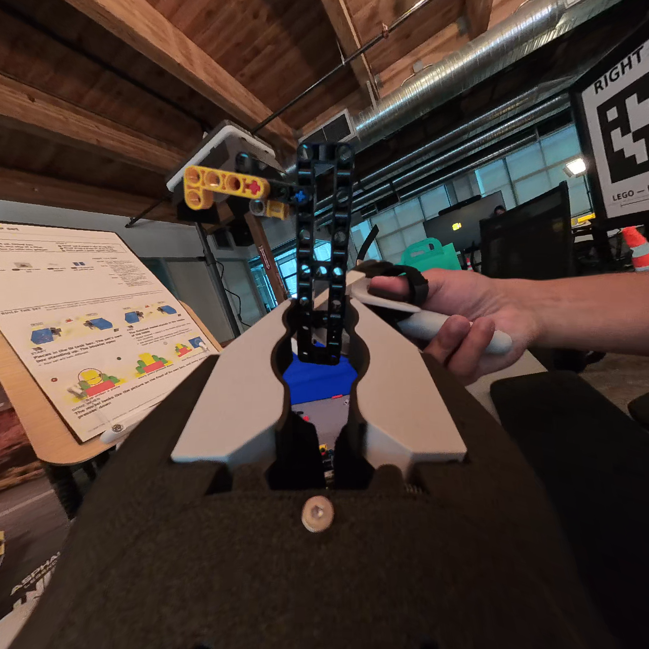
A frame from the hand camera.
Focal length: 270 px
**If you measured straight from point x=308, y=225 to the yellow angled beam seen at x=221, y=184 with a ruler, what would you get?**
Around 3.8cm, point to point.

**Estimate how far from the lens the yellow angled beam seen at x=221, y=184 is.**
Roughly 10.2cm.

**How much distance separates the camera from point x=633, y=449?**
21.1cm, roughly.

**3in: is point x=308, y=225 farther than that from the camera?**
yes

